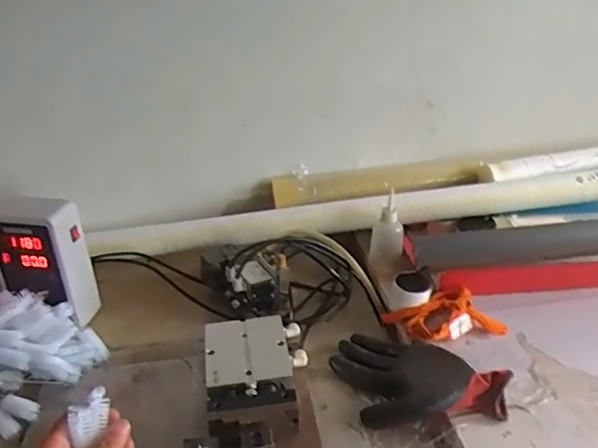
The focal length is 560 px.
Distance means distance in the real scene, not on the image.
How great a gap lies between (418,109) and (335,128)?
16.3 centimetres

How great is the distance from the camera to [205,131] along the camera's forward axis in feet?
3.213

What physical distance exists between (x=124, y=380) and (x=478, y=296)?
482mm

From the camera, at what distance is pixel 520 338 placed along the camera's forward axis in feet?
2.365

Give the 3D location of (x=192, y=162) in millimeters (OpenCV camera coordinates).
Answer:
(-200, -116, 1058)

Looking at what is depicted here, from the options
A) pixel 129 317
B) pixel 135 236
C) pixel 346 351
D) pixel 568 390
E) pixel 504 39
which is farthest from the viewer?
pixel 504 39

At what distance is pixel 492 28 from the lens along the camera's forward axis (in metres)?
0.969

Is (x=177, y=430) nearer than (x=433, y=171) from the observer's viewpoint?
Yes

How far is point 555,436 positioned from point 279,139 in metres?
0.653

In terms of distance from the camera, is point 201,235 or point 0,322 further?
point 201,235

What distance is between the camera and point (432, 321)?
2.477 feet

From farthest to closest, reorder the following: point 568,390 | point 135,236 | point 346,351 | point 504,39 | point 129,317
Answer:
point 504,39 → point 135,236 → point 129,317 → point 346,351 → point 568,390

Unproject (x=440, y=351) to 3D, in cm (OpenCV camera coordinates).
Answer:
(17.2, 15.5, 68.3)

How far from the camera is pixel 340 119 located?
3.406 ft

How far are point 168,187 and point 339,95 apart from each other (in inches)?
15.04

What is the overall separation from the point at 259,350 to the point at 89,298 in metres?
0.274

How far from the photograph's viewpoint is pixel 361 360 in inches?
27.39

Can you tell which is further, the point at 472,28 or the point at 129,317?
the point at 472,28

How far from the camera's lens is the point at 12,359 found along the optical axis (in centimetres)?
64.7

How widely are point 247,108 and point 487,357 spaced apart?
0.546 meters

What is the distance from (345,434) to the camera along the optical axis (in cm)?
62.2

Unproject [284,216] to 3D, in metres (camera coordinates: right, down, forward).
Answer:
(-0.023, -0.012, 0.909)

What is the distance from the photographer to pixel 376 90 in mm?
1021
